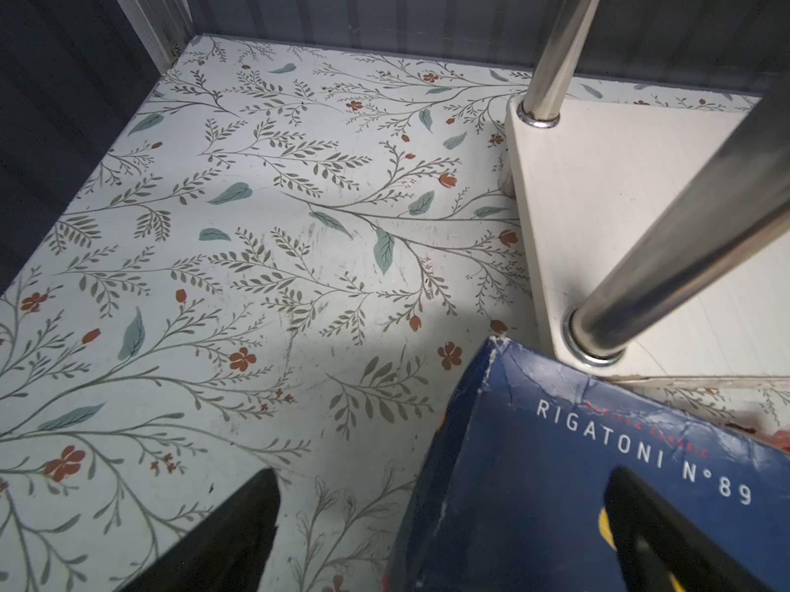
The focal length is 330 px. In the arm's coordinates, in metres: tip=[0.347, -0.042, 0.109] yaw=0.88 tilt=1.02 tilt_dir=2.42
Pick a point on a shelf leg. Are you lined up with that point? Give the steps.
Shelf leg: pixel (737, 205)
Going straight down, the gripper lands at: (433, 494)
Offset right in the image ~ 0.068 m
Offset up in the image ~ 0.052 m
Image right, in the arm's axes = (cos(yaw), sin(yaw)) = (cos(0.88), sin(0.88)) = (0.637, 0.771)
Image up, in the arm's axes = (-sin(yaw), cos(yaw)) = (-0.771, 0.637)
Move = offset right * image right + offset up * image up = 0.068 * (0.637, 0.771) + 0.052 * (-0.771, 0.637) = (0.003, 0.086) m
Target = tip + move = (0.347, -0.042) + (0.003, 0.086) = (0.350, 0.044) m
Length of the move = sqrt(0.003**2 + 0.086**2) = 0.086 m
Lined up (within 0.02 m)? 0.086 >= 0.02, so no
